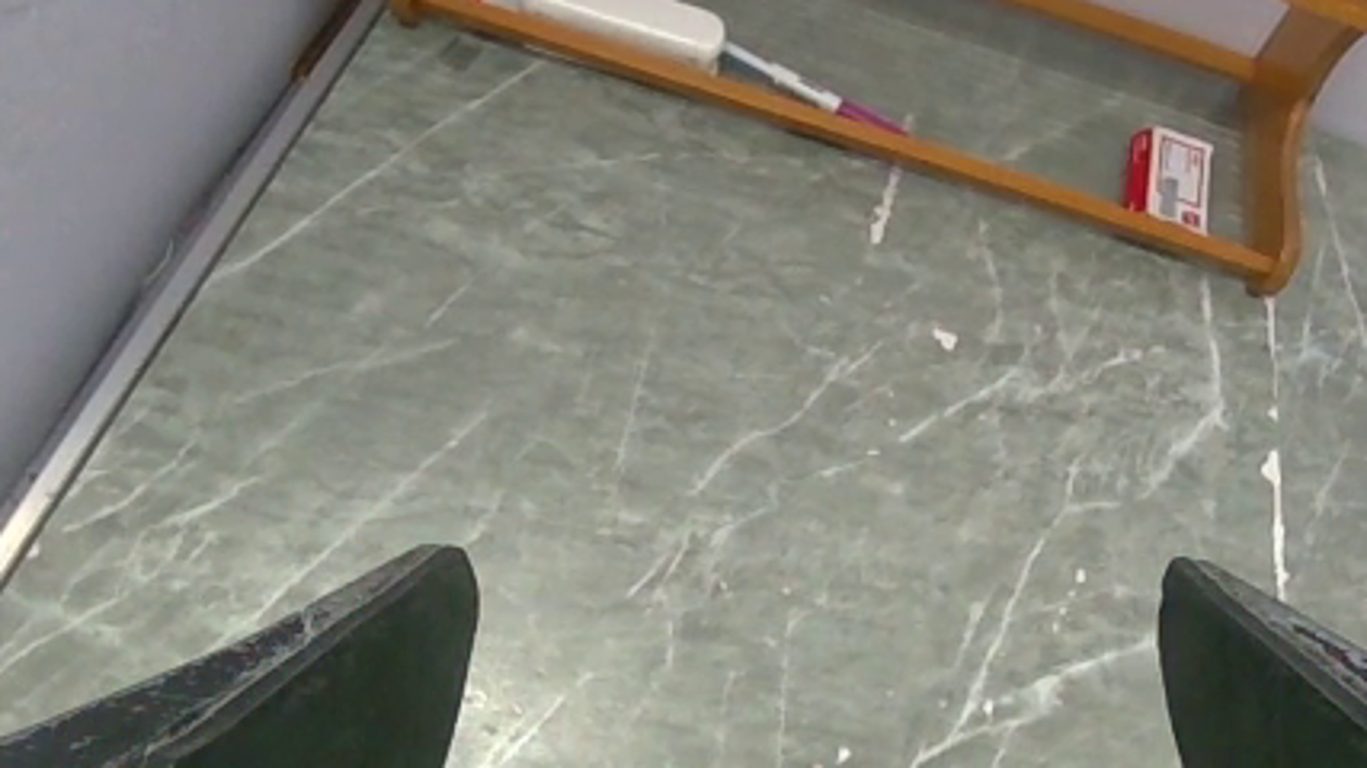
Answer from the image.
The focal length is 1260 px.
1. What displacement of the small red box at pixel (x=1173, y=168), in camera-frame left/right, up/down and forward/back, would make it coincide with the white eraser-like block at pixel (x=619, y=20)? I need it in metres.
left 0.299, then up 0.061, then back 0.067
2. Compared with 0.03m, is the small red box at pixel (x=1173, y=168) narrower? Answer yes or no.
no
